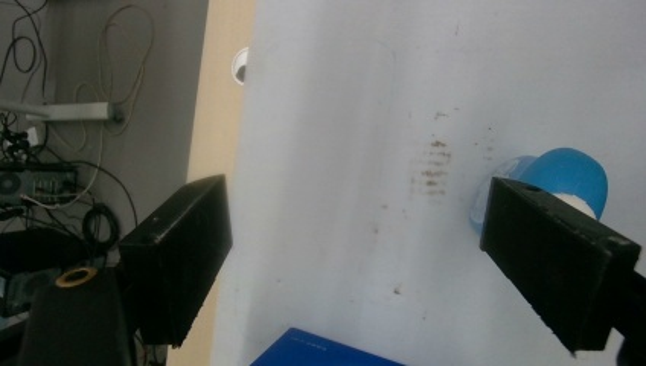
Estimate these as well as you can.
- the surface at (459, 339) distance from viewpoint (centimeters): 37.4
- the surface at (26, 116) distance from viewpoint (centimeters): 155.9
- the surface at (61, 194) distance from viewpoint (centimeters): 144.6
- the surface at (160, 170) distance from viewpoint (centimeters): 135.2
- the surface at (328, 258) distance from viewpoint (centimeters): 42.1
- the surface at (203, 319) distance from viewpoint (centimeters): 49.3
